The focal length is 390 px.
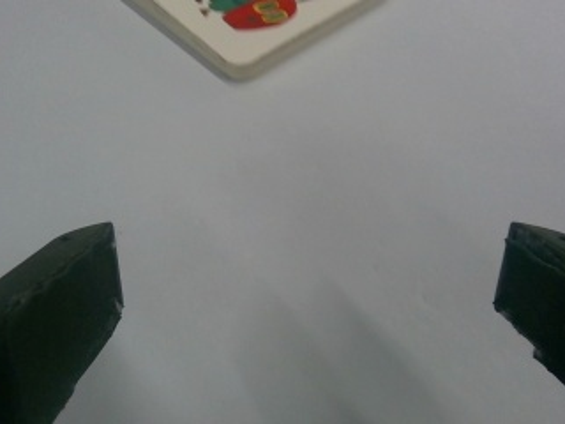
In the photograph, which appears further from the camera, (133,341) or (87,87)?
(87,87)

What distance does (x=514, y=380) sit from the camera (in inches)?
5.11

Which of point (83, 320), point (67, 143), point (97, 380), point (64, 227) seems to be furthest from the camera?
point (67, 143)

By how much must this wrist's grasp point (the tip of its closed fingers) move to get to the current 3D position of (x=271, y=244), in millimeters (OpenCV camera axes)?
(-11, 7, 40)

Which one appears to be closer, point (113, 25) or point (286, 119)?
point (286, 119)

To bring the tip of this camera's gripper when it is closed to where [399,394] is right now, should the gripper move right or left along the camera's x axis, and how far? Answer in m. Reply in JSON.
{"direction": "right", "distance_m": 0.032}

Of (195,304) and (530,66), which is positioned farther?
(530,66)

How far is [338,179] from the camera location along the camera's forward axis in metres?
0.17

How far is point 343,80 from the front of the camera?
0.665 feet

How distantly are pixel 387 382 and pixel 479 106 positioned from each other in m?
0.14

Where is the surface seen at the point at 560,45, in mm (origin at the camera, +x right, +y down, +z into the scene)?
(161, -97, 225)

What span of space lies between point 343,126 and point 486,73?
0.09 metres

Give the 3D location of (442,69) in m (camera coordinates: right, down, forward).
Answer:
(0.087, -0.077, 0.210)

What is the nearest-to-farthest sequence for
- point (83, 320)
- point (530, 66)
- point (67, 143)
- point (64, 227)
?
1. point (83, 320)
2. point (64, 227)
3. point (67, 143)
4. point (530, 66)

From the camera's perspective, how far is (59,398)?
0.06m

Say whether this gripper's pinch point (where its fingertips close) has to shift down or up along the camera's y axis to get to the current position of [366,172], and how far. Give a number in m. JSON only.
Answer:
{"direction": "up", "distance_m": 0.024}

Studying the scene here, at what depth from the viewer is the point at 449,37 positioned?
22.4cm

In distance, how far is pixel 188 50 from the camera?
211 mm

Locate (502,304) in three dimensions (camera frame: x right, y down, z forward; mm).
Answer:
(46, 20, 82)

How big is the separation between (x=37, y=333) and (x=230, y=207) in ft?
0.34

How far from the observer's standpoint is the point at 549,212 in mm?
165

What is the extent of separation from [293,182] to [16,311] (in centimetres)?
12.4

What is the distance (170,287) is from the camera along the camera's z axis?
141mm

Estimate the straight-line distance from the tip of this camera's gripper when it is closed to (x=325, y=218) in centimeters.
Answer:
4.8

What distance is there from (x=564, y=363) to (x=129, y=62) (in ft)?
0.71

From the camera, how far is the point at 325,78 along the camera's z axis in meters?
0.20

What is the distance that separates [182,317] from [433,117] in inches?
5.89
